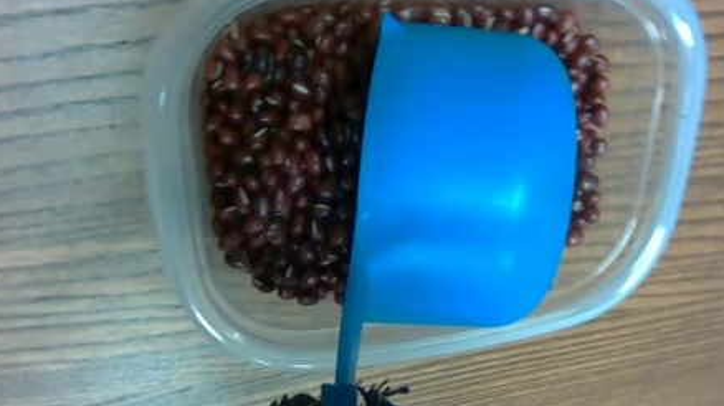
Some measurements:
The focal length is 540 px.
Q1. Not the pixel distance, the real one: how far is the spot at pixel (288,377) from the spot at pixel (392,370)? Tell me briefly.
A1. It comes to 51 mm.

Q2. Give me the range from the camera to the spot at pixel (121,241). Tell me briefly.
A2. 204 mm, roughly.

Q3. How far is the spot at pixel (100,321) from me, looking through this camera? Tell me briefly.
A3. 212 mm from the camera.

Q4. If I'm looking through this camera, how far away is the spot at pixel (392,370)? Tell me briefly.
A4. Roughly 260 mm.

